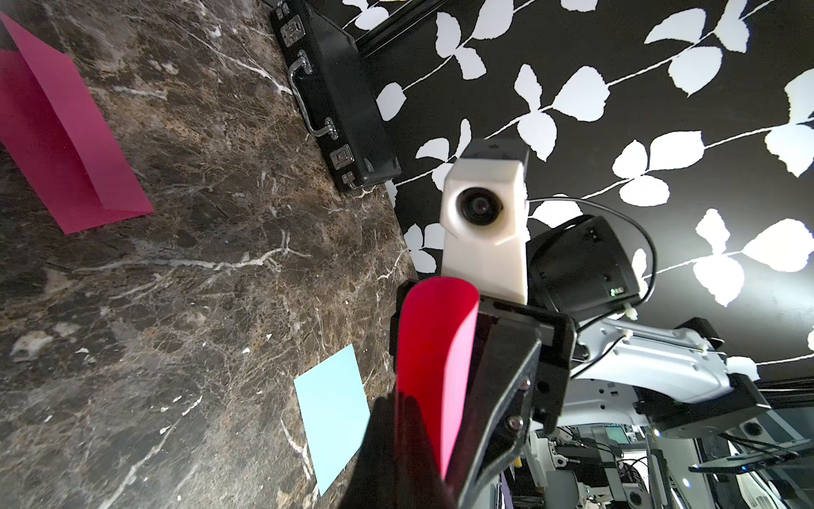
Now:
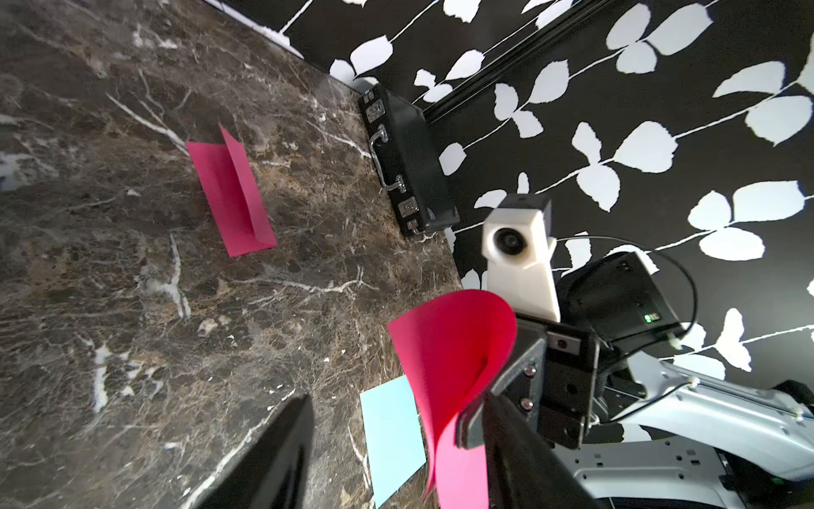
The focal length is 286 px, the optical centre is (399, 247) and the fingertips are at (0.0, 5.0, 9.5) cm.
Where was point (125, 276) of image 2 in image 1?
out of view
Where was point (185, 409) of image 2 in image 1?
[1, 473]
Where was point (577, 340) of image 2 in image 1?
[550, 328]
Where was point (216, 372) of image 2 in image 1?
[59, 406]
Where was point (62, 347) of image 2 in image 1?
out of view
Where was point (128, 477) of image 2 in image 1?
out of view
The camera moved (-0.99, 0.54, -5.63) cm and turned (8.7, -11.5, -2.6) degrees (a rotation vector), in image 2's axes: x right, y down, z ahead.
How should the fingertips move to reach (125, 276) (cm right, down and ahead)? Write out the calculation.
Match in image 1: out of view, so can't triangulate
Depth ≈ 21.5 cm
Right of the camera = (x - centre x) * depth / focal length = (125 - 399) * 21.5 / 286 = -20.6 cm
Down from the camera = (y - centre y) * depth / focal length = (276 - 247) * 21.5 / 286 = 2.2 cm
Offset = (right, down, depth) - fingertips = (-20.6, 2.2, 21.5) - (0.0, 5.0, 9.5) = (-20.6, -2.8, 12.0) cm
Between the fingers? no
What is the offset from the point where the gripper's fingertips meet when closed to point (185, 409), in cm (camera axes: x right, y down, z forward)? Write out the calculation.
Match in image 1: (1, 473)
Lens distortion: small, but non-square pixels can throw off triangulation
Depth ≈ 21.9 cm
Right of the camera ≈ -16.5 cm
Down from the camera ≈ 11.7 cm
Offset = (right, down, depth) - fingertips = (-16.5, 11.7, 21.9) - (0.0, 5.0, 9.5) = (-16.5, 6.7, 12.4) cm
Between the fingers? no
